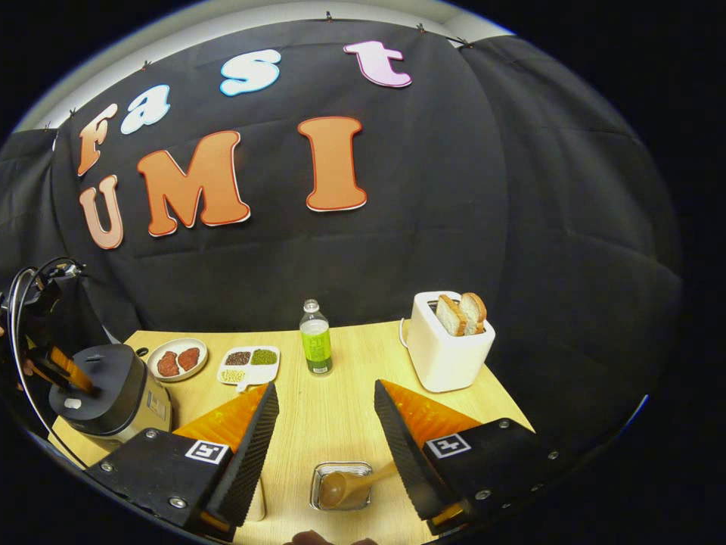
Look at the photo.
Which has more distance from the camera: the spot at [420, 353] or the spot at [440, 152]? The spot at [440, 152].
Given the spot at [445, 326] and the spot at [321, 163], return the one closer to the camera. The spot at [445, 326].
distance camera the spot at [200, 276] 24.8 inches.
What distance separates the spot at [154, 372] from the camera? 16.5 inches.
Depth estimate for the spot at [296, 395], please. 17.3 inches.
How much distance lies between the spot at [321, 163] and the spot at [296, 395], point to point? 25.4 inches.
